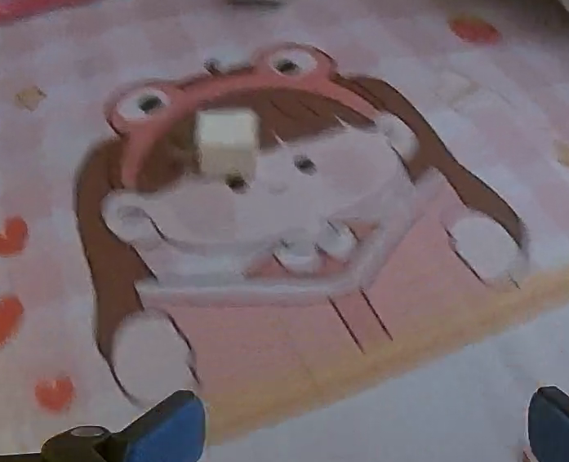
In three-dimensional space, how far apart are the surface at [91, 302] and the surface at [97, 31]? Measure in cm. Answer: 22.0cm
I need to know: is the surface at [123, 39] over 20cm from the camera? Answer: Yes
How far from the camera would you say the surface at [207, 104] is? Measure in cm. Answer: 34.1cm
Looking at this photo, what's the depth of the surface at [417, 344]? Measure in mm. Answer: 245mm
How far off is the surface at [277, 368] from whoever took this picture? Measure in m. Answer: 0.238m
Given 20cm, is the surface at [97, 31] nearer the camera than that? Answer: No
